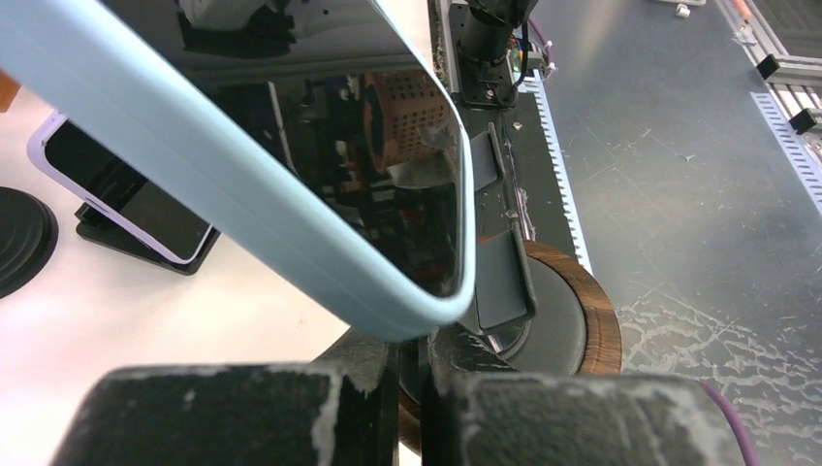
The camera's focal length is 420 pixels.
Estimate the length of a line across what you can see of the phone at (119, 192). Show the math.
Actual size ≈ 14.8 cm
Endpoints: (37, 131), (197, 251)
Size in the image = √((197 − 37)² + (251 − 131)²) = 200 px
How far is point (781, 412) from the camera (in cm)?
39.2
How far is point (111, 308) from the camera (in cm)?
35.2
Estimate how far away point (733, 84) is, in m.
0.626
